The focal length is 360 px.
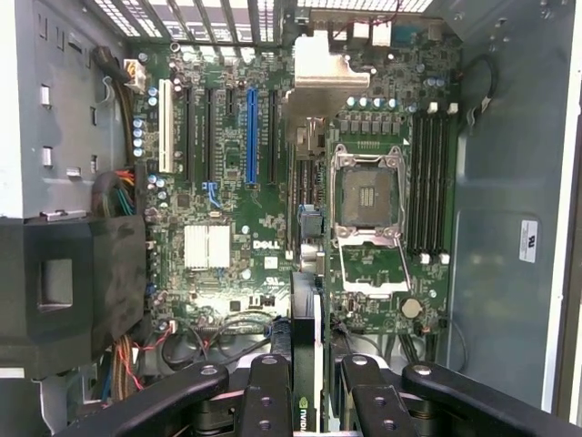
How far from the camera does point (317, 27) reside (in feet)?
1.083

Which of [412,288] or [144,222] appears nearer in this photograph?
[144,222]

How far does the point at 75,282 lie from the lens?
0.758ft

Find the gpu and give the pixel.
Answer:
(306,274)

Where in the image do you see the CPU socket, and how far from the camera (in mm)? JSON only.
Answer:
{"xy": [368, 195], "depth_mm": 359}

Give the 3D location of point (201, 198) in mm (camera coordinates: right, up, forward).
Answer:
(-87, 23, 351)

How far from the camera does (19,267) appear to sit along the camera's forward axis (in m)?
0.206

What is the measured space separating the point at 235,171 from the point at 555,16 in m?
0.268

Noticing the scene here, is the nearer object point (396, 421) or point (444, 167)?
point (396, 421)

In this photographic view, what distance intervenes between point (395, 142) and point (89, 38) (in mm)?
282

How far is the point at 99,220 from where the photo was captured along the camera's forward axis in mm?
250

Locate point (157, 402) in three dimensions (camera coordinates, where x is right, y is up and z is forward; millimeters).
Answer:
(-31, -41, 82)

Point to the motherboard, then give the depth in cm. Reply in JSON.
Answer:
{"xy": [210, 209], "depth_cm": 35.4}

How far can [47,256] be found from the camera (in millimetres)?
217

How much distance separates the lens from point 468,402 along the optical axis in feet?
0.276

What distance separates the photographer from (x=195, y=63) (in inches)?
13.50

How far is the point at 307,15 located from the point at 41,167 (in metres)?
0.247

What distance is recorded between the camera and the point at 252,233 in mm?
358

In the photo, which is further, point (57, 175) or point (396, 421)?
point (57, 175)

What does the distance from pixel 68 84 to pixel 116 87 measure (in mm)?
68
